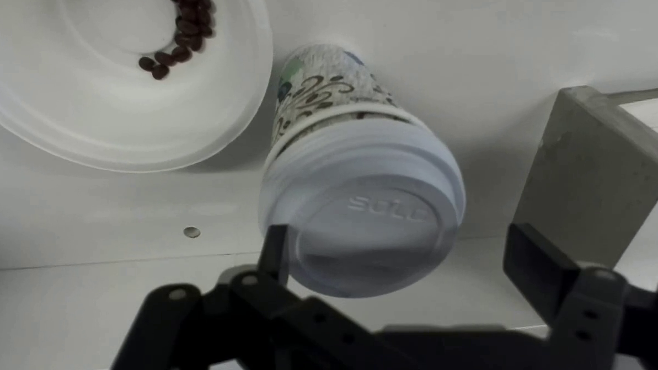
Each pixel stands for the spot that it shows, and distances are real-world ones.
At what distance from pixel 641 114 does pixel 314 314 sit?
35.5cm

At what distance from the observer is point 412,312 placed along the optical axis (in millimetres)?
350

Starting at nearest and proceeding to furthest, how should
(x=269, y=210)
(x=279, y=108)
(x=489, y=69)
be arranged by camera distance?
(x=269, y=210) → (x=279, y=108) → (x=489, y=69)

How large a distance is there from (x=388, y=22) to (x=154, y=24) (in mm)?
142

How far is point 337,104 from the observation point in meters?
0.17

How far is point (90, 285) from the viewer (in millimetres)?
343

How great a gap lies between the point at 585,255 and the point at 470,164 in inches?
4.22

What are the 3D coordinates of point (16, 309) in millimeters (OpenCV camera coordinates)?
(-250, 99, 321)

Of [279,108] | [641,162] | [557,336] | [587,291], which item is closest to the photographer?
[557,336]

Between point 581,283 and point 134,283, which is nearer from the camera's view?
point 581,283

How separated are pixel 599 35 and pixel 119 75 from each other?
323 millimetres

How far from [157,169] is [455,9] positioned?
0.21m

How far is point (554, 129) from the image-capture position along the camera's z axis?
1.047 ft

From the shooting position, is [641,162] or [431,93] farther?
[431,93]

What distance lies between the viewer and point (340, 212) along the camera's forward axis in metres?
0.15

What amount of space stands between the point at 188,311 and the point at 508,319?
32.1 cm

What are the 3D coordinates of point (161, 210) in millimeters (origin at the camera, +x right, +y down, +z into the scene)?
(-138, 21, 331)

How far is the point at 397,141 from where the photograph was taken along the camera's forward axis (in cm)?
14.6

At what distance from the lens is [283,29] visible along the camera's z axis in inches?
9.93

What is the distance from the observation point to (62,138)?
0.22m

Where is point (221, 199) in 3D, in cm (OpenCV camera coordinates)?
(-8.8, 1.2, 33.2)

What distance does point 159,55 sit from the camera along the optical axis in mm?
247

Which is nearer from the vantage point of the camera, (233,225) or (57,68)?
(57,68)
